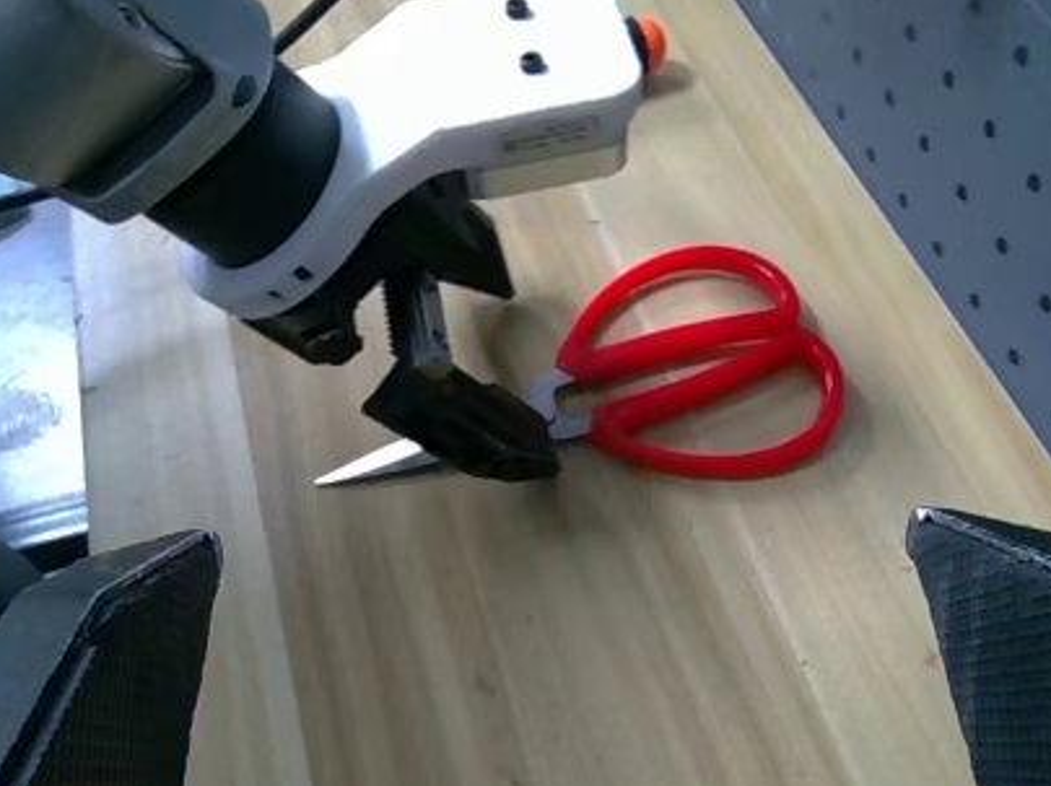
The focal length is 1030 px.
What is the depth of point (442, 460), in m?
0.30
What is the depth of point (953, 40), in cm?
30.3
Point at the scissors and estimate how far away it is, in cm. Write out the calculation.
Location: (756, 346)
Edges: (593, 441), (800, 316)
Size in pixels = sqrt((800 - 593)**2 + (441 - 316)**2) = 242 px
Real size ~ 8.2 cm
Distance = focal length * real size / size in pixels = 1030 * 8.2 / 242 = 34.9 cm
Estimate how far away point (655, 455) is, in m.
0.31
